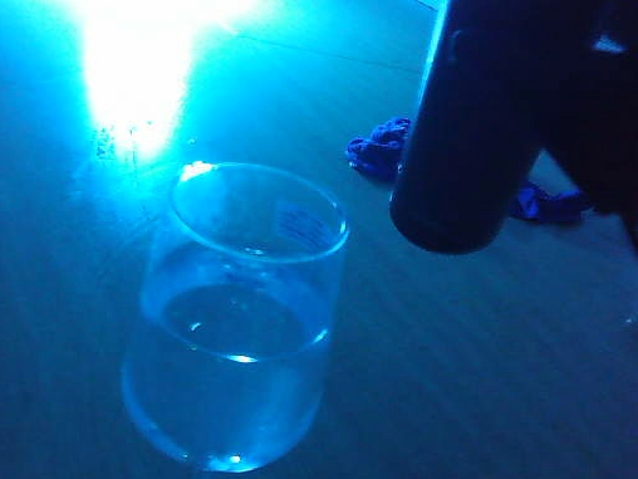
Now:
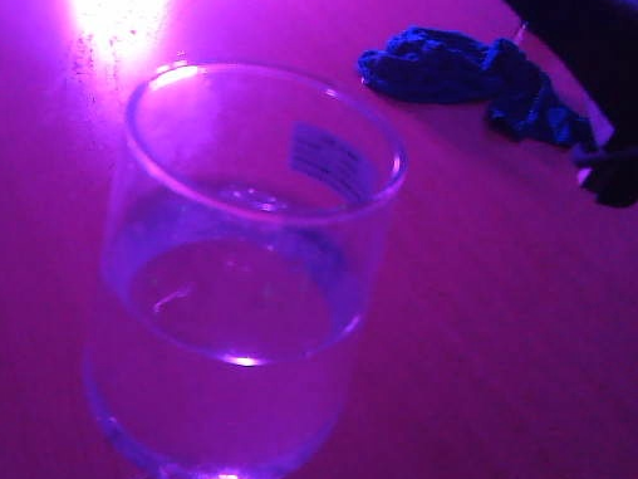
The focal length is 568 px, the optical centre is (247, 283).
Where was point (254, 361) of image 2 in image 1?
[252, 359]
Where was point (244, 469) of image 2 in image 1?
[244, 451]
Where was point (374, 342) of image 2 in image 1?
[359, 388]
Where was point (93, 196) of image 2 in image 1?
[114, 261]
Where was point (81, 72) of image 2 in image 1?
[103, 157]
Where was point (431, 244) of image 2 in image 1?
[410, 305]
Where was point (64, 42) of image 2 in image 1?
[90, 131]
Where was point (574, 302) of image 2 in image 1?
[539, 356]
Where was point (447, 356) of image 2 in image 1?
[424, 401]
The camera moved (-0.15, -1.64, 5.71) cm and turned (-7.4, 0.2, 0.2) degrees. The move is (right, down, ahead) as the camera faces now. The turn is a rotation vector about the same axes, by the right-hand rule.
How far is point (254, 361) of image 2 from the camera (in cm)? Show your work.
In image 1: (252, 359)
Lens distortion: small
Corrected for the turn = (252, 359) rotated by (7.4, -0.2, -0.2) degrees = (250, 285)
Parallax in y = 285 − 361 = -76 px
Pixels from centre = 285 − 283 = 2 px
Depth = (focal length × move down − pixels from centre × move ahead) / parallax = (568 × (-1.64) − 2 × 5.71) / (-76) = (-931.52 − 11.42) / (-76) = -942.94 / (-76) = 12.4 cm
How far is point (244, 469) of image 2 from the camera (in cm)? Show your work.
In image 1: (244, 451)
Lens distortion: small
Corrected for the turn = (244, 451) rotated by (7.4, -0.2, -0.2) degrees = (243, 374)
Parallax in y = 374 − 469 = -95 px
Pixels from centre = 374 − 283 = 91 px
Depth = (focal length × move down − pixels from centre × move ahead) / parallax = (568 × (-1.64) − 91 × 5.71) / (-95) = (-931.52 − 519.61) / (-95) = -1451.13 / (-95) = 15.3 cm
